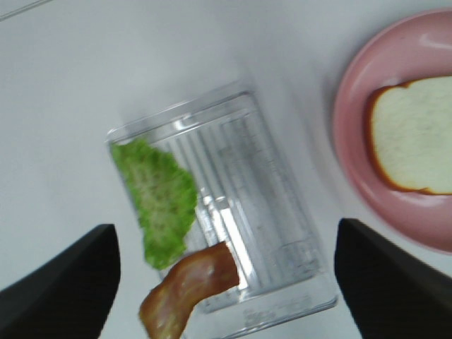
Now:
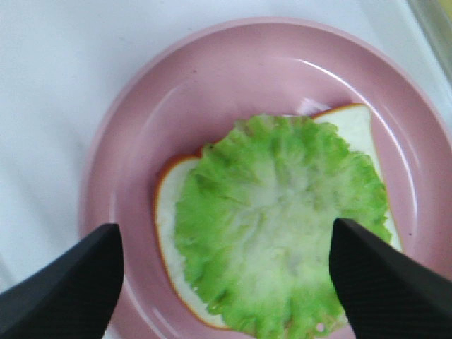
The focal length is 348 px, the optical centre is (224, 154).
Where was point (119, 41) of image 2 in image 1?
[357, 15]
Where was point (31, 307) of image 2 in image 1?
on the gripper
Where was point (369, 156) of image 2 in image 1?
out of view
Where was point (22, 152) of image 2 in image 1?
[295, 75]
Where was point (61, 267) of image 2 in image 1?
on the gripper
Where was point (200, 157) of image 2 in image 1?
[404, 86]
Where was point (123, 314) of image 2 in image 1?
[345, 167]
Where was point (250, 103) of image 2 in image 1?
[437, 59]
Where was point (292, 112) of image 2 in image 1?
out of view
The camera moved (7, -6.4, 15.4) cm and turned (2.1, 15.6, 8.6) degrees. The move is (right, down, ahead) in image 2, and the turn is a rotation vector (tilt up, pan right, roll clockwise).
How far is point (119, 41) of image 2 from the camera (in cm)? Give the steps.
In image 1: (357, 15)
Lens distortion: small
Without the rotation = (357, 15) rotated by (-2.1, -15.6, -8.6) degrees = (236, 26)
Disparity in x = 236 − 119 = 117 px
Pixels from centre = 236 − 224 = 12 px
Depth = (focal length × move right − pixels from centre × move ahead) ÷ disparity = (348 × 7 − 12 × 15.4) ÷ 117 = (2436 − 184.8) ÷ 117 = 2251.2 ÷ 117 = 19.2 cm
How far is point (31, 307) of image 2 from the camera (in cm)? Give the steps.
In image 1: it moves with the camera, so can't triangulate
Estimated depth ≈ 7.1 cm
